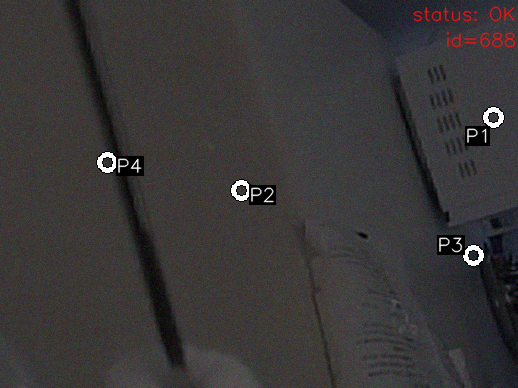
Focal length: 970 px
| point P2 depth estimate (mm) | 724 |
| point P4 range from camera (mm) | 531 |
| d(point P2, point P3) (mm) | 1234 |
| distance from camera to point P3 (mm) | 1873 |
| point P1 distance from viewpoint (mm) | 1520 |
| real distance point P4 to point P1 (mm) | 1092 |
